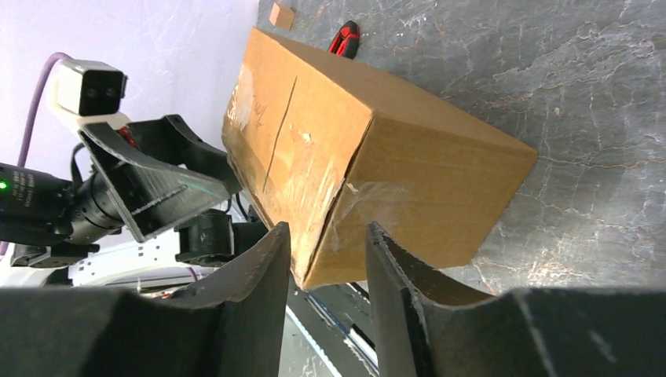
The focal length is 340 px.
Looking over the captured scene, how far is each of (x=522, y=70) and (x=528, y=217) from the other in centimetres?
11.1

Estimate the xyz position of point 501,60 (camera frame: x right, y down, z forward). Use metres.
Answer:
(0.136, -0.103, 0.269)

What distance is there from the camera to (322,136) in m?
0.184

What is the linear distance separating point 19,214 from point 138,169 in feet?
0.355

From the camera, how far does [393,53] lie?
14.52 inches

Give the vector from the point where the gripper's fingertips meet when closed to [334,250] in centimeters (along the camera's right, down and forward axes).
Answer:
(0.4, 1.7, 4.0)

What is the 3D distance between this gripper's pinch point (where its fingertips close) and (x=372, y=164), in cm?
4.0

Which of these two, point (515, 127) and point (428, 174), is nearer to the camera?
point (428, 174)

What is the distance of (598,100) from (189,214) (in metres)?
0.298

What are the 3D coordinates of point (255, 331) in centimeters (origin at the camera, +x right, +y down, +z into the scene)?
(-1.7, 3.3, 7.8)

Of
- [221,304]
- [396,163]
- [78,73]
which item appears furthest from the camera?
[78,73]

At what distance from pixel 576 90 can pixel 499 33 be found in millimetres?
80

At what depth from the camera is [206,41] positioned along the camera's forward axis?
739 mm

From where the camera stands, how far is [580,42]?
224 millimetres

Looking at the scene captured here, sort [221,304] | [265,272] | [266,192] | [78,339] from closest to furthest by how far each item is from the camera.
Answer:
[78,339] < [221,304] < [265,272] < [266,192]

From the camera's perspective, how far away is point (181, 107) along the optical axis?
75.2 cm

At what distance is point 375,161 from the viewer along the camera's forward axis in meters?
0.166

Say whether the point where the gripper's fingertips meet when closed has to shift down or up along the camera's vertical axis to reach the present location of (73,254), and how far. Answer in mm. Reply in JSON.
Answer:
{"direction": "down", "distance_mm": 51}

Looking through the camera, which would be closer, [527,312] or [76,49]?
[527,312]

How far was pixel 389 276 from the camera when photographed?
87 millimetres

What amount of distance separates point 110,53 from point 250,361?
0.775 m

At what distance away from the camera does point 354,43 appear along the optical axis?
417mm

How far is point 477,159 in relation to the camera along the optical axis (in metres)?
0.207

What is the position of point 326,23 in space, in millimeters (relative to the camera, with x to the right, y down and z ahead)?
(-7, -239, 485)

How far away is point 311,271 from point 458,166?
0.346ft

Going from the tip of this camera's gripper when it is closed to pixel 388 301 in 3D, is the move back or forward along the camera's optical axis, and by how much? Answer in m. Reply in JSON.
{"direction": "back", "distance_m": 0.062}

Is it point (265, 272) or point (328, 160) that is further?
point (328, 160)
